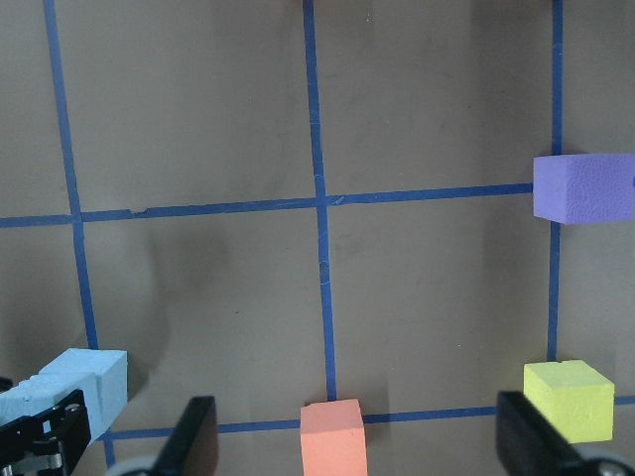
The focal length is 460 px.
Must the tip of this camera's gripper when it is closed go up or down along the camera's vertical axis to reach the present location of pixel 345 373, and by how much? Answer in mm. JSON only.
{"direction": "down", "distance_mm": 87}

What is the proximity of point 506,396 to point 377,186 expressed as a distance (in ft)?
1.110

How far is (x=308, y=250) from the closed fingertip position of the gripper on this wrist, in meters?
0.315

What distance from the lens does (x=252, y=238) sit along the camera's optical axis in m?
0.468

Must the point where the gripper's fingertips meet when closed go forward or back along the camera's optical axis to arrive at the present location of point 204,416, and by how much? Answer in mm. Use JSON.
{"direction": "back", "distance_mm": 28}

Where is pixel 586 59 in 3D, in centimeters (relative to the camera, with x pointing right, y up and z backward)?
(25.9, 17.4, -44.6)

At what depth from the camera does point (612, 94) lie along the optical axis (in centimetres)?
45.1

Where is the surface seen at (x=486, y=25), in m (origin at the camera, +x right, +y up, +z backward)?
(0.159, 0.203, -0.439)

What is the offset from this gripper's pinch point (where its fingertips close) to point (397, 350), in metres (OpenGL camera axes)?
(0.071, -0.062, -0.331)

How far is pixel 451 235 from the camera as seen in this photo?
1.547 feet

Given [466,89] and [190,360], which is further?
[190,360]

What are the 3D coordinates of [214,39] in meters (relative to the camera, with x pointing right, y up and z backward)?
(-0.099, 0.189, -0.437)

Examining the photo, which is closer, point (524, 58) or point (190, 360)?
point (524, 58)

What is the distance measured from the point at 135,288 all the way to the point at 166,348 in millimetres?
72

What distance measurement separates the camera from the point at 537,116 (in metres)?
0.454

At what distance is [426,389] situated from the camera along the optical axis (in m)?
0.499

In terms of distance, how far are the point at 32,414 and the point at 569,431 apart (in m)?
0.478

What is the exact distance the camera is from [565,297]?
19.07 inches

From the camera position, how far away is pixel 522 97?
451 millimetres

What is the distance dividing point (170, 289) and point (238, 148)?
16.1 cm

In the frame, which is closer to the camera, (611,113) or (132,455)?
(611,113)

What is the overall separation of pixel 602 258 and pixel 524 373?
14.6 cm

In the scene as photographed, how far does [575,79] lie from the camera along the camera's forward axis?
0.449m

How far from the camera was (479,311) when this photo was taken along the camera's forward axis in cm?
48.5

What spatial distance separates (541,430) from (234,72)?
1.341 feet
